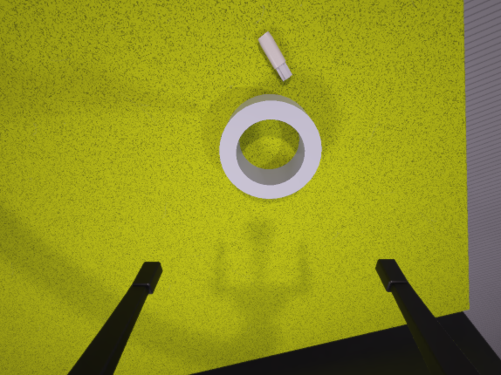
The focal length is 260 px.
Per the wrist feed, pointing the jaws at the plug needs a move up.
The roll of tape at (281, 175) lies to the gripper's right.
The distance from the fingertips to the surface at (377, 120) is 26.6 cm.
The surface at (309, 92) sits 23.8 cm from the gripper's fingertips.
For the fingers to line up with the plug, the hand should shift 0.8 cm right.
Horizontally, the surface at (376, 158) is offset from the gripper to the right.
